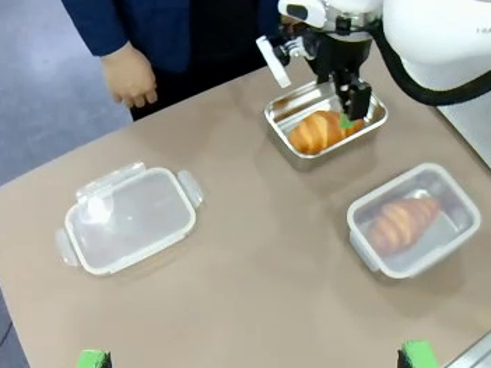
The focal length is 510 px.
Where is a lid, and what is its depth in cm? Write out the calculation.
Location: (133, 211)
Endpoints: (60, 250), (195, 182)
Size in pixels = sqrt((195 - 60)**2 + (250 - 182)**2) = 151 px
Actual size ~ 23.4 cm
Distance = focal length * actual size / size in pixels = 510 * 23.4 / 151 = 79.0 cm
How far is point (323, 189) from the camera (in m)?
0.80
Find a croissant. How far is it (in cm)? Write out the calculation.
Location: (319, 130)
Endpoints: (316, 111), (333, 145)
Size in pixels = sqrt((333 - 316)**2 + (145 - 111)**2) = 38 px
Actual size ~ 6.2 cm
Distance = focal length * actual size / size in pixels = 510 * 6.2 / 38 = 83.2 cm
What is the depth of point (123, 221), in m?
0.75
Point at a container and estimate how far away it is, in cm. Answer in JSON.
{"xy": [456, 224], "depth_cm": 75.1}
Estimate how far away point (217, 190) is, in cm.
79.0
